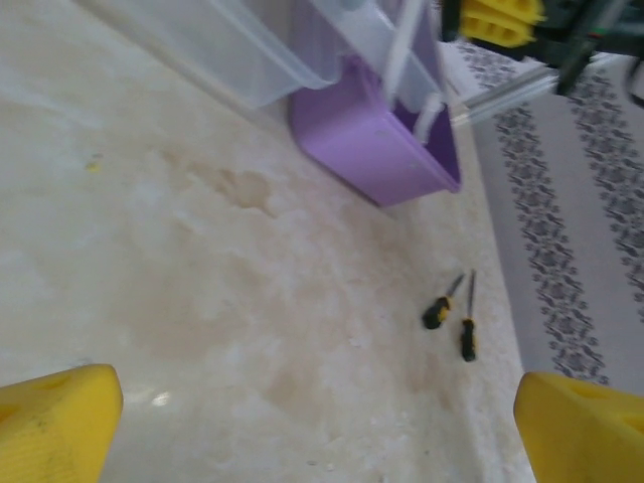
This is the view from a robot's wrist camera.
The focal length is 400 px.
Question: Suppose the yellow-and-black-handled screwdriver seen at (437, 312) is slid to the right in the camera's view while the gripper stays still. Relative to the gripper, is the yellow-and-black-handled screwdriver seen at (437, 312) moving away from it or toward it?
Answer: away from it

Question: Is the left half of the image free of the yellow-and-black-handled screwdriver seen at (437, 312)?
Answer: yes

